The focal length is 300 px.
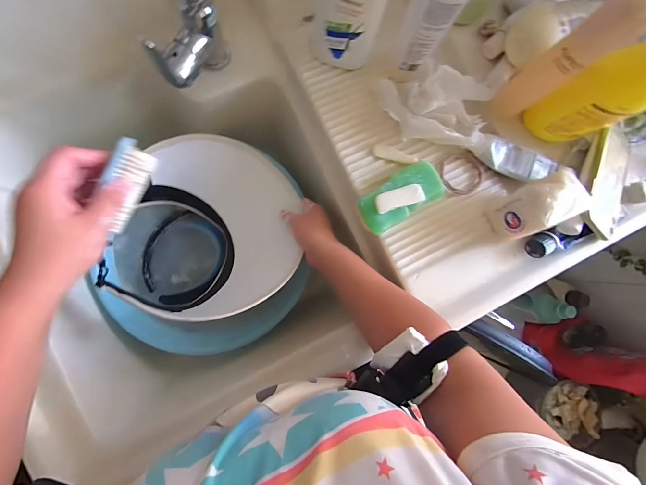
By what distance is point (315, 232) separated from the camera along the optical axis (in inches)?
15.57

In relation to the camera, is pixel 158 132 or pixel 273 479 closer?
pixel 273 479

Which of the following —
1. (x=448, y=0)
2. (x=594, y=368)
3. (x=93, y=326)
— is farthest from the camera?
(x=594, y=368)

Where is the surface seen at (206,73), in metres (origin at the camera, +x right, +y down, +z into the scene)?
(-0.163, -0.236, 0.420)

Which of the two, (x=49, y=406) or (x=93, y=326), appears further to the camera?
(x=93, y=326)

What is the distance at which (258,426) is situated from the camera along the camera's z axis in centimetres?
22.5

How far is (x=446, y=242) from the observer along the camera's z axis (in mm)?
386

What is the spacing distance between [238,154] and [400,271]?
291 mm

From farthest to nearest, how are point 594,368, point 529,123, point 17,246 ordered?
point 594,368 > point 529,123 > point 17,246

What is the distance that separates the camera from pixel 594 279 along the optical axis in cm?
116.0

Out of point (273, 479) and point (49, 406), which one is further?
point (49, 406)

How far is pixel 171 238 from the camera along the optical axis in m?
0.501

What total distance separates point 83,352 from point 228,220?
27.8cm

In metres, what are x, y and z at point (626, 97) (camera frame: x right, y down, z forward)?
(0.305, -0.146, 0.302)

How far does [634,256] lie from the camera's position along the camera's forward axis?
3.270 ft

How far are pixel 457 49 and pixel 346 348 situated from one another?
437 millimetres

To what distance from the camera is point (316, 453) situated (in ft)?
0.622

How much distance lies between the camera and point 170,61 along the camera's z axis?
1.121ft

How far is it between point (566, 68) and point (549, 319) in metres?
1.289

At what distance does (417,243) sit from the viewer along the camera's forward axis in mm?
383

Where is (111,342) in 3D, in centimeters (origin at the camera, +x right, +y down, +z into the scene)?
(-32.5, 15.3, 46.2)

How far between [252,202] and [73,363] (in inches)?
13.26

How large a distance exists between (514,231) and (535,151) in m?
0.139
